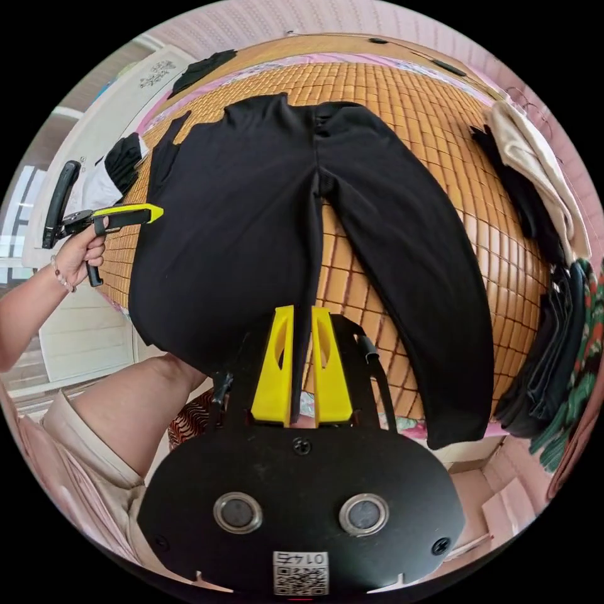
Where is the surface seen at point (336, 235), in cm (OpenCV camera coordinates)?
(5.0, -10.5, 24.8)

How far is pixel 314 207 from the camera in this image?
0.23 metres

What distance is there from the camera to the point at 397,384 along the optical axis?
0.23 metres

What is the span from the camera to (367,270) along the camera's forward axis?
23.5 cm

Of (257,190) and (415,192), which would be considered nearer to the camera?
(415,192)

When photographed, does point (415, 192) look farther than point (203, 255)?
No

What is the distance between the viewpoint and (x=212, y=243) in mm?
295

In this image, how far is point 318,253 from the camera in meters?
0.25

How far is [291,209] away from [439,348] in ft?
1.02

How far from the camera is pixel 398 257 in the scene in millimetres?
219

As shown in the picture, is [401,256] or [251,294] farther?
[251,294]

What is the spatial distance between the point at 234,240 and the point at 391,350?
311 millimetres

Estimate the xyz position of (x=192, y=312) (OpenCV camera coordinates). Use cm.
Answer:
(-22.7, 1.2, 31.8)

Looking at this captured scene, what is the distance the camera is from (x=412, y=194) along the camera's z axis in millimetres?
207

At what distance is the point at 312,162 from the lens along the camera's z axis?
0.785ft

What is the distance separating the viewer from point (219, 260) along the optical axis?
293mm

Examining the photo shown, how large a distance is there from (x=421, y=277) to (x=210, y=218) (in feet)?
1.26

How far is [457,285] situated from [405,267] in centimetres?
8.8

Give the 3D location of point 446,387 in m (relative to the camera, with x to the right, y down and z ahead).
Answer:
(0.224, 0.127, 0.204)

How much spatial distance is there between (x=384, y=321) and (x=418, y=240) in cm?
12.9

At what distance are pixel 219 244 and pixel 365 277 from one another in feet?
0.85
